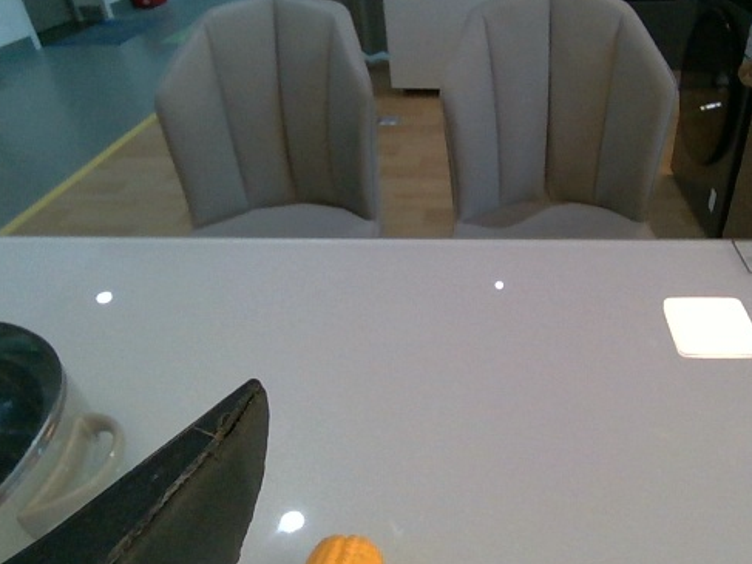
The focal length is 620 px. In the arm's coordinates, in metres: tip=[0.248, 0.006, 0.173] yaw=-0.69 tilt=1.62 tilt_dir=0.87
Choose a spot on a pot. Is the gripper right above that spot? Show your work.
Pot: pixel (48, 455)
Where the gripper would land: below the image
Error right in the image: about -0.269 m
Error up in the image: about 0.198 m
Image right, in the arm's axes = (cos(yaw), sin(yaw)) = (cos(-0.69), sin(-0.69)) = (0.771, -0.637)
Image up, in the arm's axes = (-sin(yaw), cos(yaw)) = (0.637, 0.771)
Move = error right * image right + error up * image up = -0.269 * (0.771, -0.637) + 0.198 * (0.637, 0.771) = (-0.081, 0.324) m
Target = tip + move = (0.248, 0.006) + (-0.081, 0.324) = (0.167, 0.330) m
Length of the move = sqrt((-0.081)^2 + 0.324^2) = 0.334 m
Lined up (within 0.02 m)? 0.334 >= 0.02, so no
